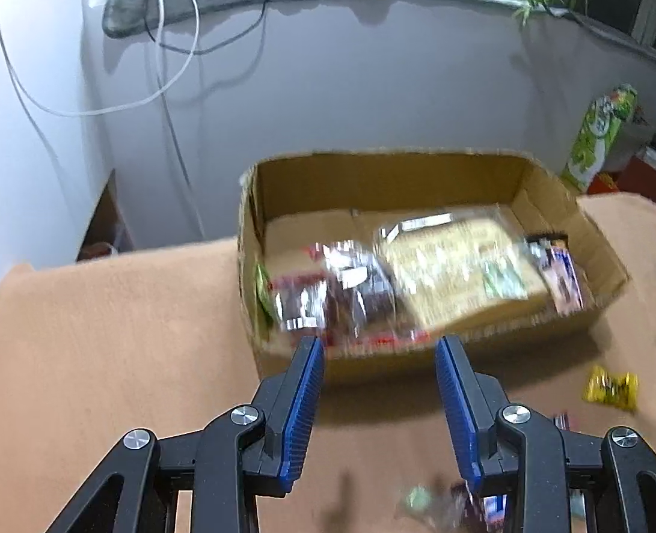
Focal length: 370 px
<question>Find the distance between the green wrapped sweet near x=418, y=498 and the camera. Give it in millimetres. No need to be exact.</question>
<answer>~171 millimeters</answer>
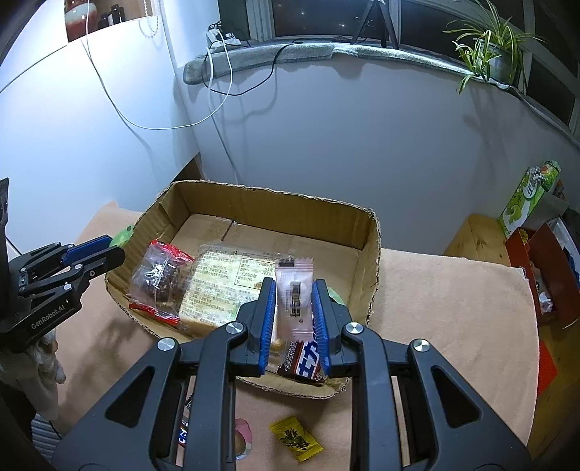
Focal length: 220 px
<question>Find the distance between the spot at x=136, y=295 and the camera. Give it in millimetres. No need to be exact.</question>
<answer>~176 millimeters</answer>
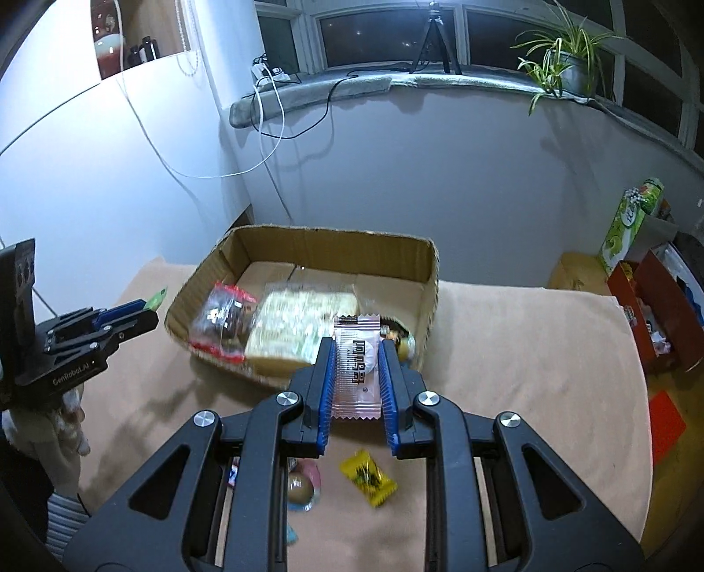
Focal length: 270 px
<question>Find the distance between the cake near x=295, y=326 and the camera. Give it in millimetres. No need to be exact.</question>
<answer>~241 millimeters</answer>
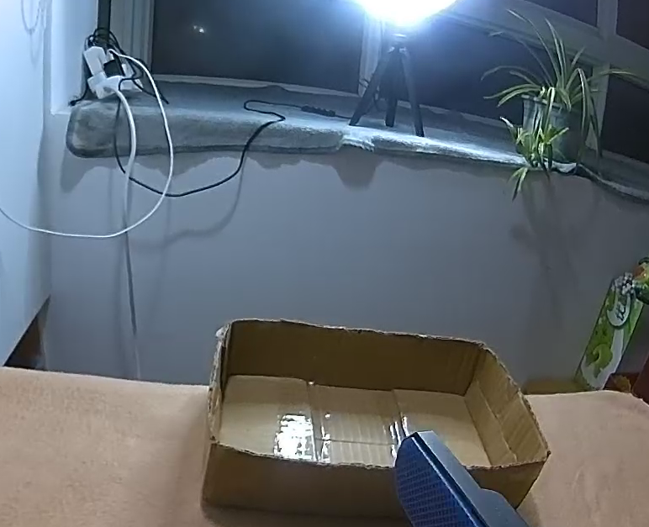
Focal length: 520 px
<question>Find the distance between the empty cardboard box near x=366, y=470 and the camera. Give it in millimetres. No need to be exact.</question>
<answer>~310 millimeters</answer>
